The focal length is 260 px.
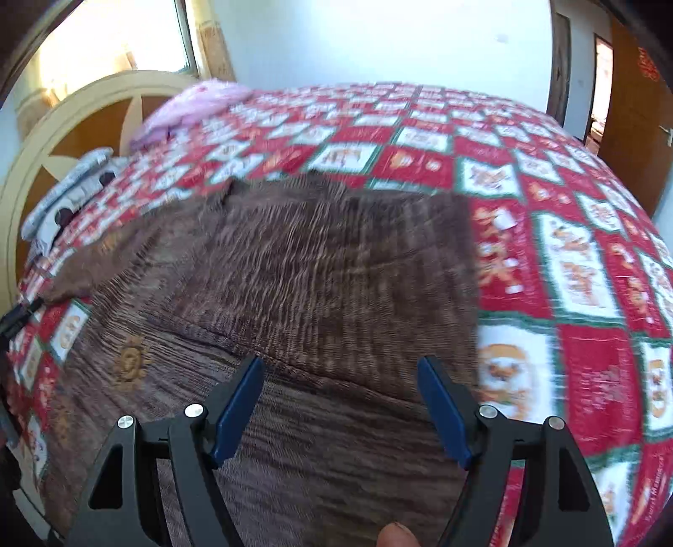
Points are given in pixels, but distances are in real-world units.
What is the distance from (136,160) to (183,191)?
0.72 m

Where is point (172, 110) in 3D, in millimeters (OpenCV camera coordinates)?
(-774, -821, 787)

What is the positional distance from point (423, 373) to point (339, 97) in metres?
0.85

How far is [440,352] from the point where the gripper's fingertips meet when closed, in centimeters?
5.3

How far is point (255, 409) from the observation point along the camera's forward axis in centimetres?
12.4

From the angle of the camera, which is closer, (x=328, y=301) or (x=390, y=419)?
(x=390, y=419)

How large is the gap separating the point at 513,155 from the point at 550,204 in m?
0.14

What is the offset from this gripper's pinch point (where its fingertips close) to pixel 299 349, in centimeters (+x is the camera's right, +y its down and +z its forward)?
(-2.4, -0.2, 1.3)

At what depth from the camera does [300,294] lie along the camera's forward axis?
6.47 inches

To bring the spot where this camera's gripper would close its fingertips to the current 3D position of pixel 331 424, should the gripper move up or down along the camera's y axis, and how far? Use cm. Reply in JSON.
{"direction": "down", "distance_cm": 3.1}

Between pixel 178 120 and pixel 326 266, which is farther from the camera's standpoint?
pixel 178 120

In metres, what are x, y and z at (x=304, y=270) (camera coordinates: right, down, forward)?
(-0.024, -0.012, 0.176)

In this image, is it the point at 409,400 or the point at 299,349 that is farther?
the point at 299,349

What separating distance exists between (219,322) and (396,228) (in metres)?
0.14

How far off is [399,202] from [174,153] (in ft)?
2.29

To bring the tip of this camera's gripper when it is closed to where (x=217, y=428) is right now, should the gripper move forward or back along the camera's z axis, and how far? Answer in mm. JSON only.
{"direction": "back", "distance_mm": 67}

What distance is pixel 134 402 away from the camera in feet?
0.42

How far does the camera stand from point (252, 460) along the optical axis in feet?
0.35

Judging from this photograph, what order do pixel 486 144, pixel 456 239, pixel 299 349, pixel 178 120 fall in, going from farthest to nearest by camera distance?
pixel 178 120
pixel 486 144
pixel 456 239
pixel 299 349

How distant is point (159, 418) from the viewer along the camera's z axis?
120 mm

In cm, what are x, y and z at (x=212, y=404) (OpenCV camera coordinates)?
(-4.2, 3.8, 7.2)

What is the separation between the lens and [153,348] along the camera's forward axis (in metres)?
0.15

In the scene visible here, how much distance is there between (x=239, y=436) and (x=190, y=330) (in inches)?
4.52

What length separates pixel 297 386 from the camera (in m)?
0.13

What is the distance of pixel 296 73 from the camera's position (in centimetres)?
153.8

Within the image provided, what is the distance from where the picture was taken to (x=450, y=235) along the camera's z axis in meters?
0.18

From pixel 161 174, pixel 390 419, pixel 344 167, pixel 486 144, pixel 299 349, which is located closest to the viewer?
pixel 390 419
